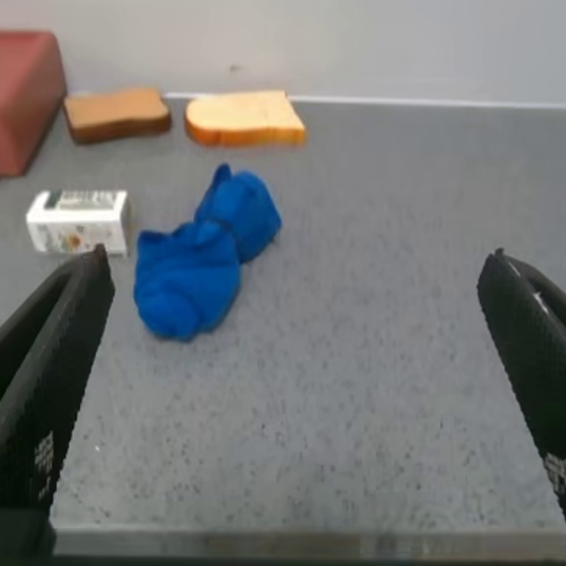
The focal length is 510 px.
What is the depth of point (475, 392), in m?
0.349
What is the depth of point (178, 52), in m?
0.644
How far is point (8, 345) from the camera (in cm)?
8.4
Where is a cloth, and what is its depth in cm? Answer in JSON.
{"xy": [191, 258], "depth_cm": 36.5}
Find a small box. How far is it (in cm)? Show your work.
Location: (76, 219)
Edges: (27, 223), (128, 223)
Span in the image = 128 - 27 = 101 px
Physical span ≈ 8.1 cm
Depth = focal length * physical span / span in the image = 510 * 8.1 / 101 = 40.9 cm
